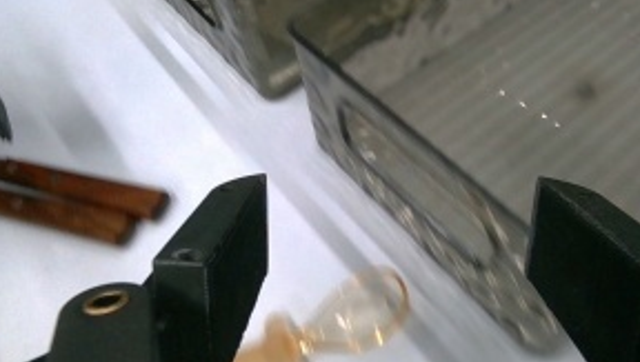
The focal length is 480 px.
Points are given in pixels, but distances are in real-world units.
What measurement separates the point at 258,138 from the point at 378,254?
94 millimetres

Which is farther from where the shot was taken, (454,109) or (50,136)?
(50,136)

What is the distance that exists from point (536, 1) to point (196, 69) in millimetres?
216

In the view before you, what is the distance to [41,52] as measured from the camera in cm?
32.8

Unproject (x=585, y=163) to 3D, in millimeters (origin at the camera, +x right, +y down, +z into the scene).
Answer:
(129, -9, 226)

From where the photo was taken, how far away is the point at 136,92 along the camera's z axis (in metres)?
0.294

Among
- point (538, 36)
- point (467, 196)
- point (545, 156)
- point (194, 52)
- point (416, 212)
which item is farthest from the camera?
point (194, 52)

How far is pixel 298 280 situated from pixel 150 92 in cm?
15.4

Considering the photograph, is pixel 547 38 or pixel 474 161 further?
pixel 547 38

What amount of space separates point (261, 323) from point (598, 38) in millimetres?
243

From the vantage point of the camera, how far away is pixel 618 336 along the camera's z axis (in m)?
0.071

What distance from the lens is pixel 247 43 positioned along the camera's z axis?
0.243 metres

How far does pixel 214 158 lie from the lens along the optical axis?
259 mm

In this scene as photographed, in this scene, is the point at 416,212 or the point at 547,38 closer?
the point at 416,212

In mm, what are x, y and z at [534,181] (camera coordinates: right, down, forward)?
(103, 0, 225)

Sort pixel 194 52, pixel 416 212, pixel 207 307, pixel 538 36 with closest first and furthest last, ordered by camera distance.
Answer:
1. pixel 207 307
2. pixel 416 212
3. pixel 538 36
4. pixel 194 52

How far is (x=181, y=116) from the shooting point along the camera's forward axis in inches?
10.98

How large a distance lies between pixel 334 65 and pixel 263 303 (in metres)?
0.105

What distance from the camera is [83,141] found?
0.912ft

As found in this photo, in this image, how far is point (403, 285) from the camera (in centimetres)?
20.6

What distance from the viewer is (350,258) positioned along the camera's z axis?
217mm

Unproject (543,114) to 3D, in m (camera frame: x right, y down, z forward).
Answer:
(0.117, -0.035, 0.245)
